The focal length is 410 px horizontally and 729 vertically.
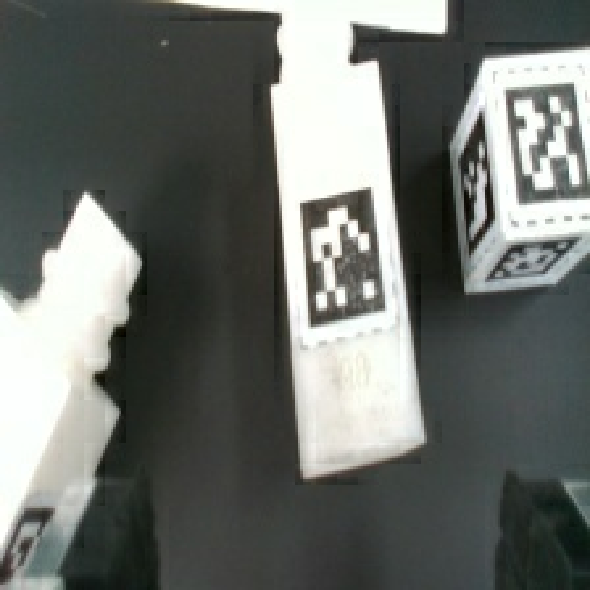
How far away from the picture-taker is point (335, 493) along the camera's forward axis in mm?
128

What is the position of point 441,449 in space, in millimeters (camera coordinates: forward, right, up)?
(130, 44, -28)

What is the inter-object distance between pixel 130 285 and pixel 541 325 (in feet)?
0.423

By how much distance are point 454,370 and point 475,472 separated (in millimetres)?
18

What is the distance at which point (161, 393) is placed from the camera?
13.3cm

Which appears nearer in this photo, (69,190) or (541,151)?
(541,151)

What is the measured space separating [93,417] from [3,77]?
3.39 inches

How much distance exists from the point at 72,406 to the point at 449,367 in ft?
0.360

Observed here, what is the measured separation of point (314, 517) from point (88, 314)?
73 millimetres

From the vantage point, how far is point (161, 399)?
13.3 centimetres

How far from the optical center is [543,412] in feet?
0.430

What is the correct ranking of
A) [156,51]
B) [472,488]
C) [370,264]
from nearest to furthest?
[370,264], [472,488], [156,51]

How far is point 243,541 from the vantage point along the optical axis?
0.126 m

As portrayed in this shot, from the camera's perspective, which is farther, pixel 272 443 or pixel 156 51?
pixel 156 51

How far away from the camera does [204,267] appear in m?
0.139

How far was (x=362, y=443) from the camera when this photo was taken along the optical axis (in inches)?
3.94

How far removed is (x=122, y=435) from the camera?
0.131 metres

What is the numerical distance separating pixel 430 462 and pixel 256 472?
5.4cm

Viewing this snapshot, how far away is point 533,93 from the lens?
0.114 m

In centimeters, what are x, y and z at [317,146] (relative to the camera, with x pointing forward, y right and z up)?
(11.3, 0.5, 2.2)

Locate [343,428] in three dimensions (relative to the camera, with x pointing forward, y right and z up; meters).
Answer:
(0.101, 0.011, -0.019)

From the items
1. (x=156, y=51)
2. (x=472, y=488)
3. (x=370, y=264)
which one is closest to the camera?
(x=370, y=264)

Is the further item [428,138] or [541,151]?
[428,138]
